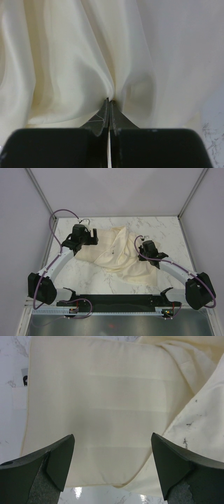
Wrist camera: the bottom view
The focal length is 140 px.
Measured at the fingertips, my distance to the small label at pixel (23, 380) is 278 mm.
